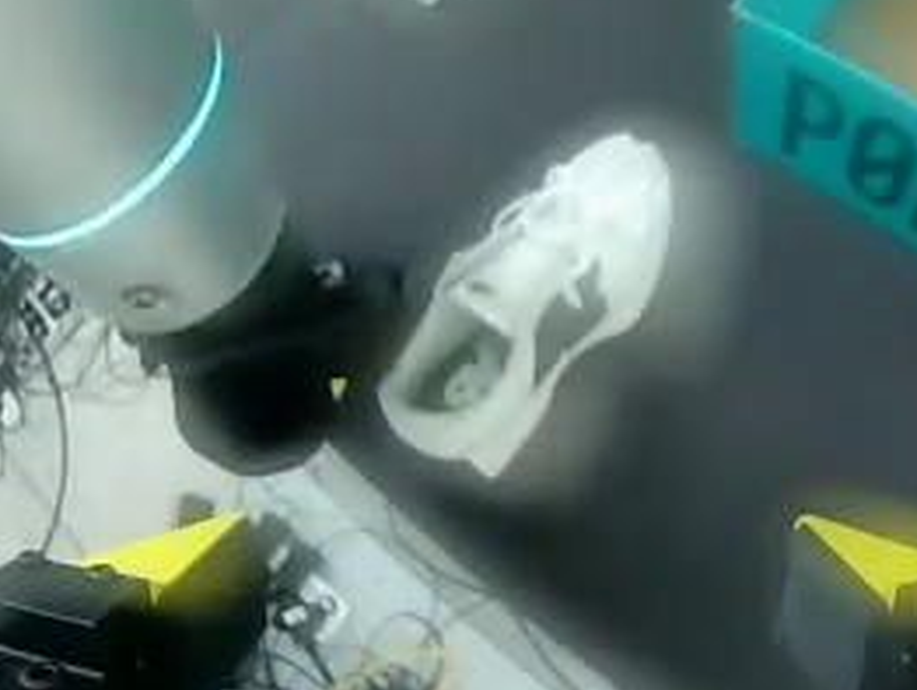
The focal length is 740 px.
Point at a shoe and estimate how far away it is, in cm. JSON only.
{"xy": [561, 278], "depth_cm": 50.8}
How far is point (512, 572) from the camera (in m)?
0.504
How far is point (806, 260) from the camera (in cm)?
54.6
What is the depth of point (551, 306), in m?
0.501
